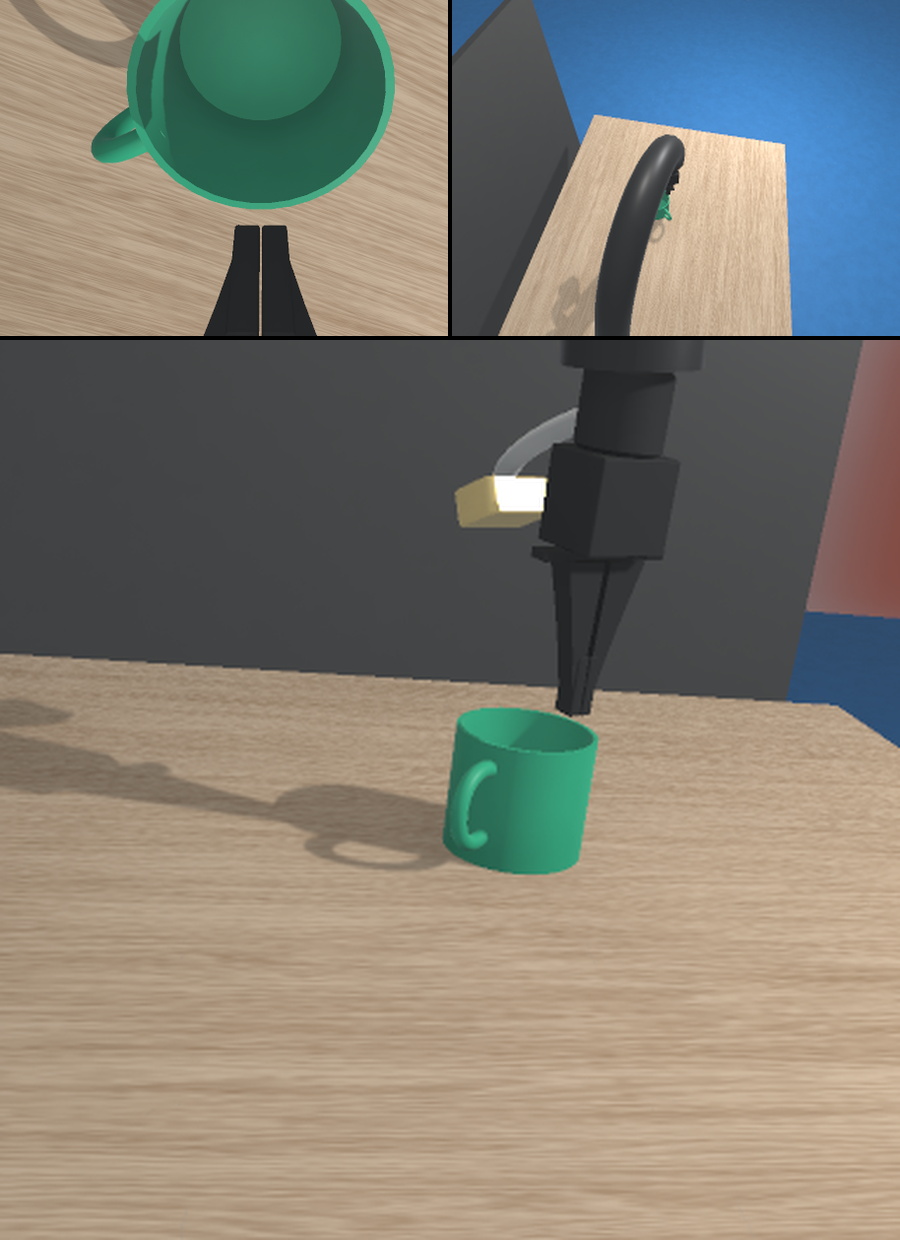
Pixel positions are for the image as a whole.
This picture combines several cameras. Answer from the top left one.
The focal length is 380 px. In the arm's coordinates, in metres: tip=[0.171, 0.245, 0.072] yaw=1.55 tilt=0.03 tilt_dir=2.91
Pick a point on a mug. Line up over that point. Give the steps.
Mug: pixel (255, 84)
Going straight down, the gripper lands at: (260, 115)
Error right in the picture ≈ -0.002 m
Error up in the picture ≈ 0.018 m
Picture right, in the arm's axes = (cos(yaw), sin(yaw)) = (cos(1.55), sin(1.55)) = (0.021, 1.000)
Picture up, in the arm's axes = (-sin(yaw), cos(yaw)) = (-1.000, 0.021)
Move = error right · picture right + error up · picture up = -0.002 · (0.021, 1.000) + 0.018 · (-1.000, 0.021) = (-0.018, -0.002) m
Goal = tip + move = (0.171, 0.245) + (-0.018, -0.002) = (0.153, 0.243) m
Length of the move = √((-0.018)² + (-0.002)²) = 0.018 m
Already lined up (within 0.02 m)? 0.018 < 0.02, so yes
